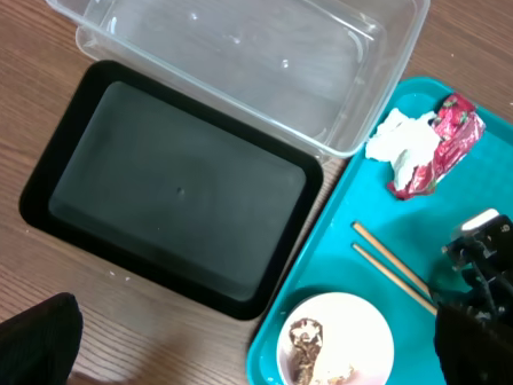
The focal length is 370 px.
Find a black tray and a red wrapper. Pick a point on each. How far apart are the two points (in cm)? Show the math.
Black tray: at (171, 189), depth ≈ 41.3 cm
Red wrapper: at (458, 125), depth ≈ 42.2 cm
Difference in the image plane ≈ 33.3 cm
Depth difference = 42.2 − 41.3 = 0.9 cm
Total distance = √(difference in the image plane² + depth difference²) = √(33.3² + 0.9²) = 33.3 cm
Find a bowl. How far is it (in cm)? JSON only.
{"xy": [356, 331], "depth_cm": 39.9}
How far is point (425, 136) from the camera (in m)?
0.408
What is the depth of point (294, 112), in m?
0.431
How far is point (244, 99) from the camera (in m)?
0.427
